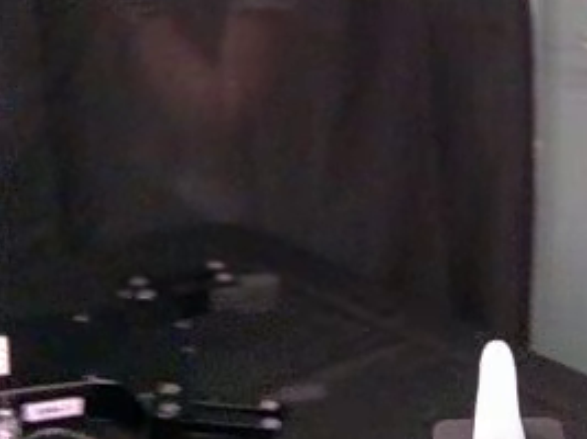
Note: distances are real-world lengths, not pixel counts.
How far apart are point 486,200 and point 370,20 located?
238 mm

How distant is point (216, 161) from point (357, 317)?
0.281 m

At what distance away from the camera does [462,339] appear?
656 millimetres

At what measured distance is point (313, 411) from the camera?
57.4cm

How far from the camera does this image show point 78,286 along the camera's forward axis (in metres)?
0.805

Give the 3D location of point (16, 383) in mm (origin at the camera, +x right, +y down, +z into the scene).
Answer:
(-111, 66, 387)

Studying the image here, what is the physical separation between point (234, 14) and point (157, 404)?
1.818 feet

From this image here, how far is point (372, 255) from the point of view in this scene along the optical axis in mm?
984

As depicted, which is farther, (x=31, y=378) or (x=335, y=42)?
(x=335, y=42)

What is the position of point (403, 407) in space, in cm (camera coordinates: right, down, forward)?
(7.2, 12.1, 57.1)

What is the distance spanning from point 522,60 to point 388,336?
384 millimetres

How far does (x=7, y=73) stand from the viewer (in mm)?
793

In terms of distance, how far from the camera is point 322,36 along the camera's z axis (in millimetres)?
895

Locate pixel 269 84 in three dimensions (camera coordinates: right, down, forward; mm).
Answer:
(-24, -140, 902)

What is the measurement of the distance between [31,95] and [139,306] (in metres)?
0.437

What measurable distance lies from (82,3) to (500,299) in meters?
0.542

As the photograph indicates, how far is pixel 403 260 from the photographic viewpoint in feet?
3.251

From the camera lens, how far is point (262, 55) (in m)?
0.890

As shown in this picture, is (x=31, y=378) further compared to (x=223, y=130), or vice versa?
(x=223, y=130)

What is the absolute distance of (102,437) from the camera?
563 mm
